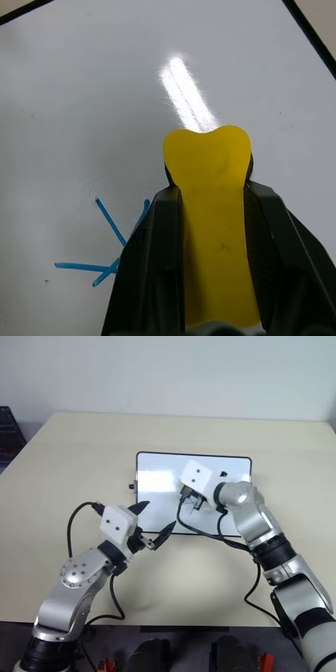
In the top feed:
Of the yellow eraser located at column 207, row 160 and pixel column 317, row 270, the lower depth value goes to pixel column 317, row 270.
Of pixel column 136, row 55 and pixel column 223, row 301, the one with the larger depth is pixel column 136, row 55.
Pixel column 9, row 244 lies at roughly 126 millimetres from the camera.
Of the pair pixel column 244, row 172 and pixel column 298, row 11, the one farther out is pixel column 298, row 11.
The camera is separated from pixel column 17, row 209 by 129 millimetres.
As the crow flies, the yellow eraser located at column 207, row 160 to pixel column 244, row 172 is 13 millimetres.
